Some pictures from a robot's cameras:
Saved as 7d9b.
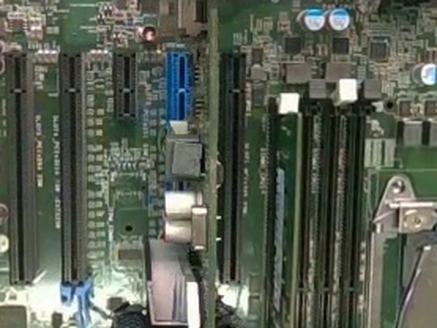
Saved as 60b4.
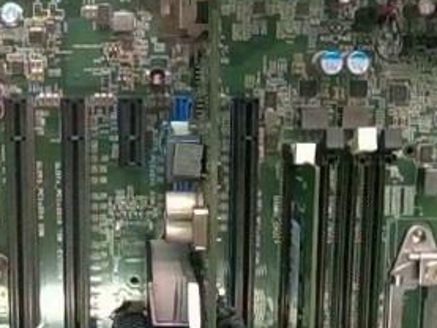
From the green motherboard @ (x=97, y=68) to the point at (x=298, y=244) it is 96 millimeters.
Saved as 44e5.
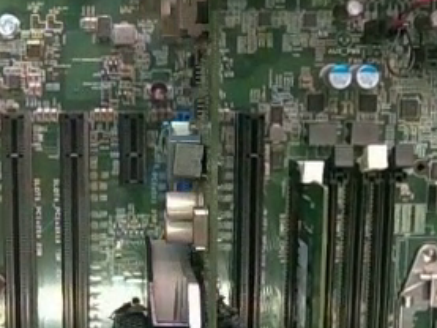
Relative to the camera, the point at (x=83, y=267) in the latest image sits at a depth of 222 millimeters.
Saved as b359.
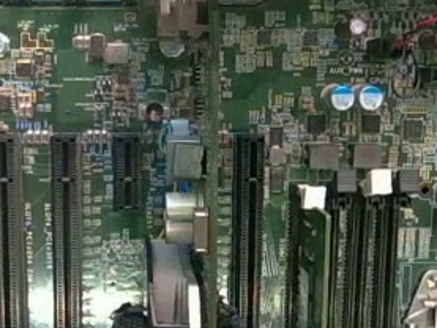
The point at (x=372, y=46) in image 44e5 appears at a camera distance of 224 millimeters.
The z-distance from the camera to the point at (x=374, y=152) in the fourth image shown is 220 millimeters.
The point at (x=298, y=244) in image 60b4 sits 226 millimeters from the camera.
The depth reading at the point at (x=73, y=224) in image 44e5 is 220 millimeters.
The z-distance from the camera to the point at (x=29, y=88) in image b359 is 203 millimeters.
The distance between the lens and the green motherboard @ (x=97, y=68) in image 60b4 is 222 millimeters.
